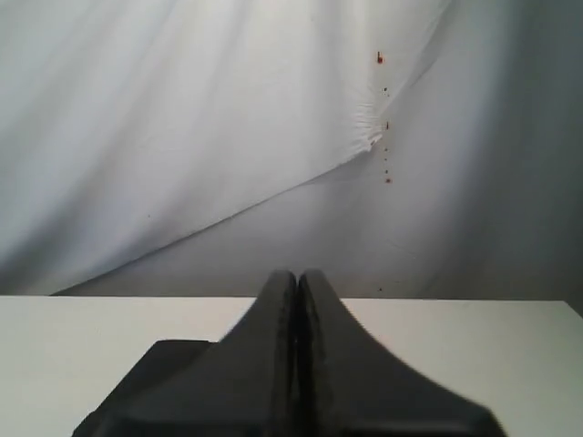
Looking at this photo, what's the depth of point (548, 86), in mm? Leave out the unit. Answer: 878
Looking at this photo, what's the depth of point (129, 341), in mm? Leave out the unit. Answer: 615
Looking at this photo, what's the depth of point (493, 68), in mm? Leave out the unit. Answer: 885
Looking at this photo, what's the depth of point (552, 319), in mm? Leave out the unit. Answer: 633
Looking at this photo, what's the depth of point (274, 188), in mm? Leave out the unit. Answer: 984
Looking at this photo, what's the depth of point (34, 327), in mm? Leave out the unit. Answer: 664
